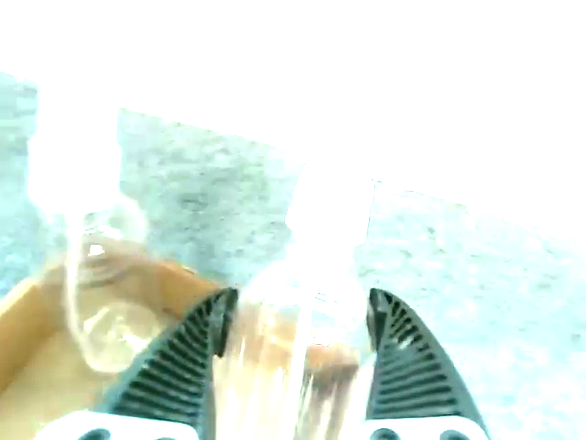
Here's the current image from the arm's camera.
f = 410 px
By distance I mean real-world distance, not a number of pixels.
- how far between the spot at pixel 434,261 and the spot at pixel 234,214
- About 136 mm.
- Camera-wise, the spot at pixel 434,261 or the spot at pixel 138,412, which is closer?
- The spot at pixel 138,412.
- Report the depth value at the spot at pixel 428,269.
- Around 271 mm.
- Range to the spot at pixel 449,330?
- Around 246 mm.
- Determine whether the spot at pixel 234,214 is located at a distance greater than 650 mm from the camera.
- No.
